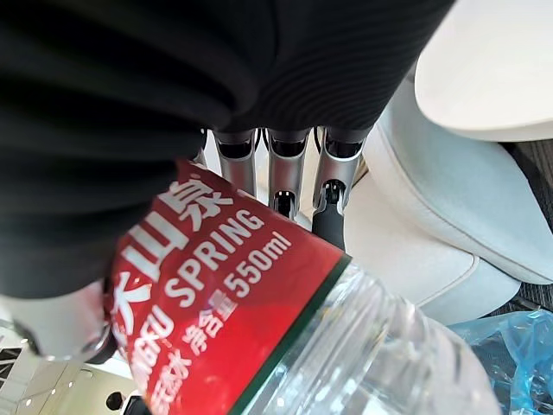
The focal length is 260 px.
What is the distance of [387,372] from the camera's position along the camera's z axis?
2.42 inches

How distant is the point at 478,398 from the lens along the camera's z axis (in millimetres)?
63

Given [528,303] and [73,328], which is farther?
[528,303]

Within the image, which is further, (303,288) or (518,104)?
(518,104)

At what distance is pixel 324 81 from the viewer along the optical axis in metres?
0.063

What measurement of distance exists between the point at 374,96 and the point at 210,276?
0.065 meters

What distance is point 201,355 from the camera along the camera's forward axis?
62 mm

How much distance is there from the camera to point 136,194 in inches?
2.36

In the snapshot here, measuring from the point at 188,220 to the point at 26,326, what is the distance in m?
0.052

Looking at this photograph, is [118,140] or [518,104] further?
[518,104]

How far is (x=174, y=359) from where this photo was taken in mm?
64

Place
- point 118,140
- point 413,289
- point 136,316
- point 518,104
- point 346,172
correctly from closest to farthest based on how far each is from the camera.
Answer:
point 118,140 < point 136,316 < point 346,172 < point 518,104 < point 413,289

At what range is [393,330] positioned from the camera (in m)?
0.065

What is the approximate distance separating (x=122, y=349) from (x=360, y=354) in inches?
2.51

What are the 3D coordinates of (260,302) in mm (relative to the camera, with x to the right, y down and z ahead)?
(-2, 21, 65)

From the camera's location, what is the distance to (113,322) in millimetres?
74

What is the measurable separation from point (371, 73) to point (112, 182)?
0.207 ft

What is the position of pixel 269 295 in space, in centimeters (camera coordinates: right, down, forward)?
(0.0, 1.9, 6.6)

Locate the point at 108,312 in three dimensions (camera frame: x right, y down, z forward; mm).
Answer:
(-46, 27, 76)

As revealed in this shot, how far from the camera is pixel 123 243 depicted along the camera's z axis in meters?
0.073

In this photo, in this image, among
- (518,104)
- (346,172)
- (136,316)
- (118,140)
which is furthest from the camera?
(518,104)

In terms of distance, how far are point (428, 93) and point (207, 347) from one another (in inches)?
13.79

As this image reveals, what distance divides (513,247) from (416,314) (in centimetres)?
54.0
